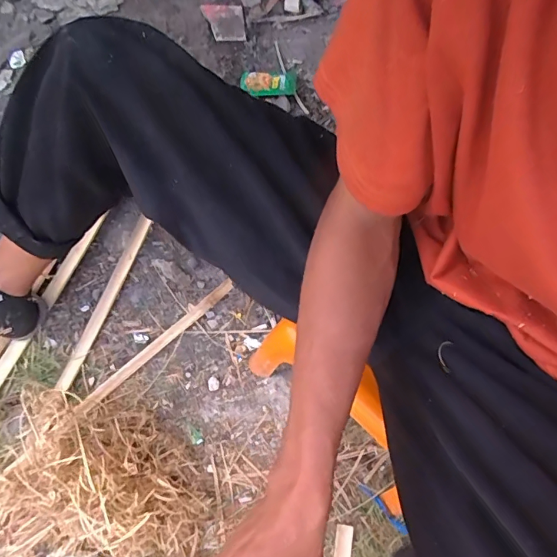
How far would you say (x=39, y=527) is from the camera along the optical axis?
0.56m

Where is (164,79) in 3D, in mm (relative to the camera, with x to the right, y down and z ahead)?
(-103, -179, 397)

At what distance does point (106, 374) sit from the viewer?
0.69 metres

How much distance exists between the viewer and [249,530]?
30.6cm

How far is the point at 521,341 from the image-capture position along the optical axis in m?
0.34

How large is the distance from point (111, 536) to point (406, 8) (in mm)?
603

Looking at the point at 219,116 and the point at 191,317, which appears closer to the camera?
the point at 219,116

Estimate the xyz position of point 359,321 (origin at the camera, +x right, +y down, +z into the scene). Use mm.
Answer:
(62, 33, 338)

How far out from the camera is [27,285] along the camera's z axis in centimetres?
63.9

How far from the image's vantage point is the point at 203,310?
73.9 centimetres

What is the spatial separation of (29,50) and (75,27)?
2.583ft

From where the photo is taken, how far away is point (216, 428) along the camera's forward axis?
0.67 meters

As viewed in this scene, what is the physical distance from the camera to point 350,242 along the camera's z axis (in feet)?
1.12

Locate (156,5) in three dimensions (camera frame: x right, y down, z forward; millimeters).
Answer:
(-298, -666, 1077)

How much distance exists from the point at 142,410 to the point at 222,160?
0.43 meters

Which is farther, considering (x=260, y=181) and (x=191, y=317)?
(x=191, y=317)

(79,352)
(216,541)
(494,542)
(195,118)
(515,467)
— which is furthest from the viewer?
(79,352)

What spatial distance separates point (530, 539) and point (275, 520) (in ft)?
0.53

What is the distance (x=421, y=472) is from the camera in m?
0.36

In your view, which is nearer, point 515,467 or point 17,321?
point 515,467

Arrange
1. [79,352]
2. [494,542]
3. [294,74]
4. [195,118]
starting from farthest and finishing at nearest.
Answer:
[294,74] → [79,352] → [195,118] → [494,542]

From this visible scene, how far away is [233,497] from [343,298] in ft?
1.42

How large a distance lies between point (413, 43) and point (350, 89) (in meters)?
0.08
